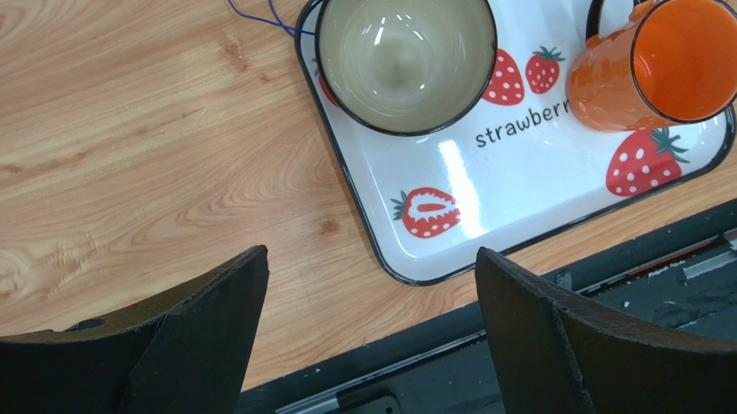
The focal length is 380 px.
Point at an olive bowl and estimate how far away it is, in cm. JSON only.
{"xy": [405, 60], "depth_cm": 31.7}
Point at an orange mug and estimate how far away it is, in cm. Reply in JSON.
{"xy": [666, 60], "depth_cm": 30.7}
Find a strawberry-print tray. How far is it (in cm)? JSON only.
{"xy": [519, 190], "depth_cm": 34.6}
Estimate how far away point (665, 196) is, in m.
0.360
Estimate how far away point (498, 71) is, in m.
0.336
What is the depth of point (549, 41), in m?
0.337
